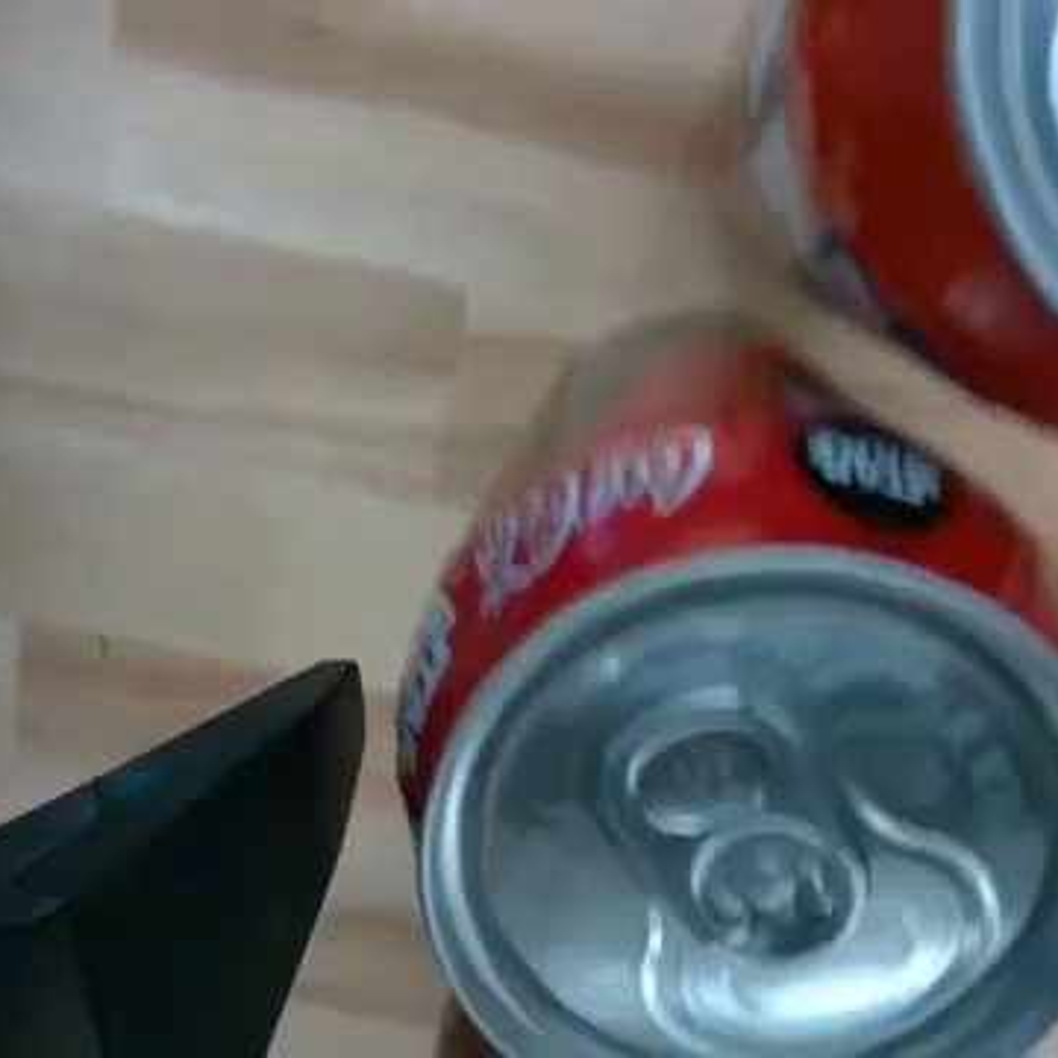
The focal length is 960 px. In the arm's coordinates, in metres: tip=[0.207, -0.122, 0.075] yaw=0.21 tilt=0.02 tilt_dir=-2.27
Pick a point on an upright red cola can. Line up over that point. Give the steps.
Upright red cola can: pixel (759, 739)
Spot straight below the gripper: (692, 704)
Error right in the image ≈ 0.002 m
Error up in the image ≈ 0.016 m, ignoring height (the point only appears below the landing spot because of the viewpoint)
Image right, in the arm's axes = (cos(yaw), sin(yaw)) = (cos(0.21), sin(0.21)) = (0.978, 0.208)
Image up, in the arm's axes = (-sin(yaw), cos(yaw)) = (-0.208, 0.978)
Move = error right × image right + error up × image up = 0.002 × (0.978, 0.208) + 0.016 × (-0.208, 0.978) = (-0.001, 0.016) m
Goal = tip + move = (0.207, -0.122) + (-0.001, 0.016) = (0.206, -0.106) m
Distance to move = √((-0.001)² + 0.016²) = 0.016 m
Lined up before moving (within 0.02 m)? 0.016 < 0.02, so yes
